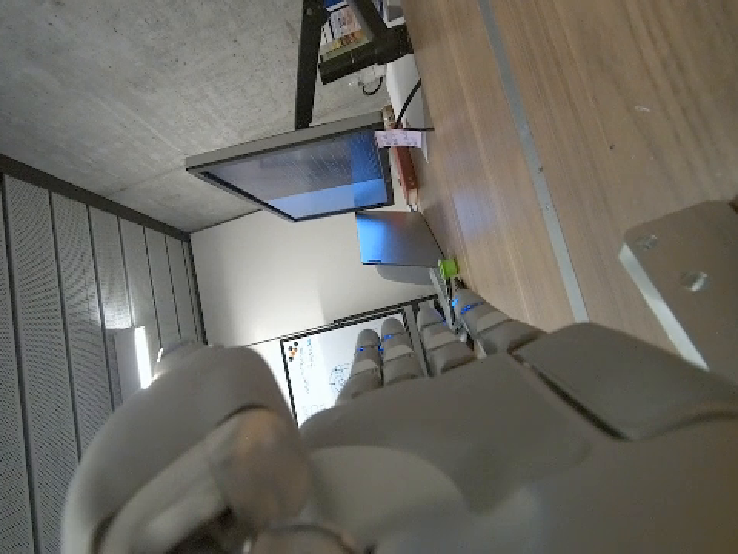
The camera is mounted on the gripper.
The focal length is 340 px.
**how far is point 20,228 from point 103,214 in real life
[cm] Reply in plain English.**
Just about 46.4 cm.

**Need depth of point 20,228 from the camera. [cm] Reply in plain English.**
Approximately 123.9 cm.

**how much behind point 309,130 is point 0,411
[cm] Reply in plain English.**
Something like 41.6 cm.

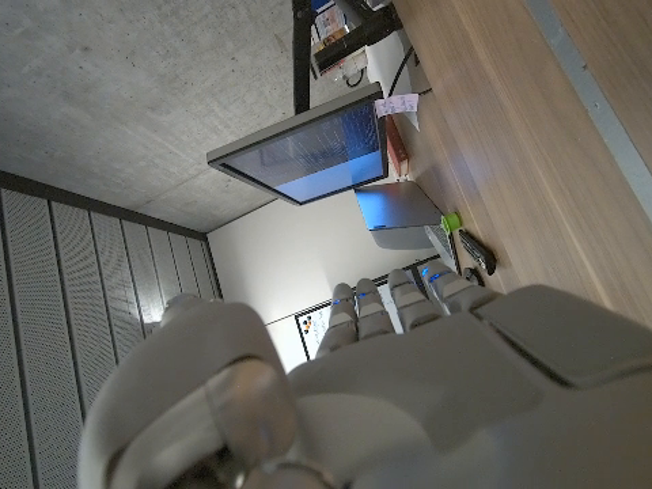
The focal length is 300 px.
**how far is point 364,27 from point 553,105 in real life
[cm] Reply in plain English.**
Just about 47.9 cm.

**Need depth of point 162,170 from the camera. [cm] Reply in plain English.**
Approximately 164.2 cm.

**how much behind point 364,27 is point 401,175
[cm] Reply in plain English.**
Something like 59.0 cm.

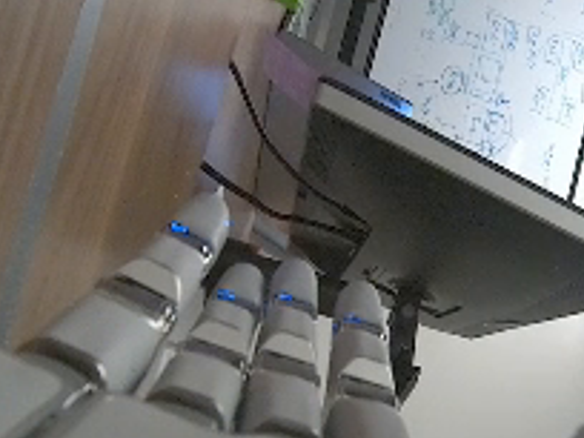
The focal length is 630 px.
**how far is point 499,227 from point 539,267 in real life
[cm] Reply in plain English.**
Just about 7.2 cm.

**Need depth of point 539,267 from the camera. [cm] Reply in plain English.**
Approximately 60.1 cm.

